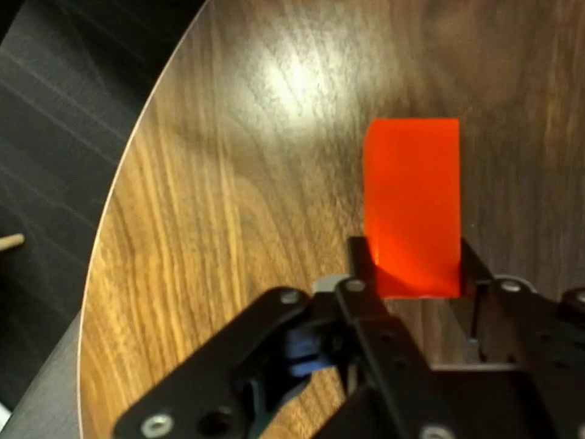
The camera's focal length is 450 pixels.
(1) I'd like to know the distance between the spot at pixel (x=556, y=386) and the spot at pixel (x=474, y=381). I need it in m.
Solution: 0.016 metres
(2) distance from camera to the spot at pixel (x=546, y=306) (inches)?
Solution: 4.5 inches
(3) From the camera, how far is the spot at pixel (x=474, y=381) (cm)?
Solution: 9.0 centimetres
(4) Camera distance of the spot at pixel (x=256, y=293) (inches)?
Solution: 9.0 inches
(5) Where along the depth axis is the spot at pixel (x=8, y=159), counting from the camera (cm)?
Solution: 138.1 centimetres
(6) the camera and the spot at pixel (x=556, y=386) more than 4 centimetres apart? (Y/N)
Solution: Y
